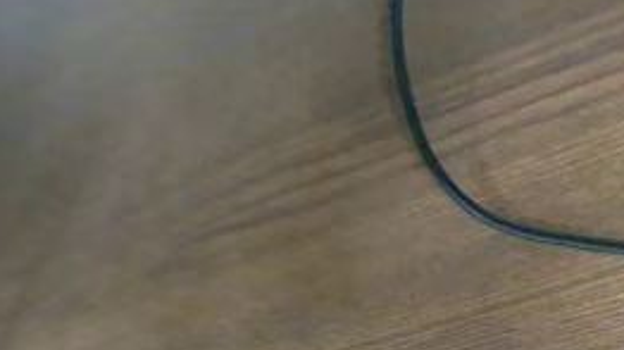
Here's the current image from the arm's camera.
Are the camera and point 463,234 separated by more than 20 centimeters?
yes
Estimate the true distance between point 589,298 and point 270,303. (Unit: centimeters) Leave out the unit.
14.9
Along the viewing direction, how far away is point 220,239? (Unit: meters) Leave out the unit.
0.388
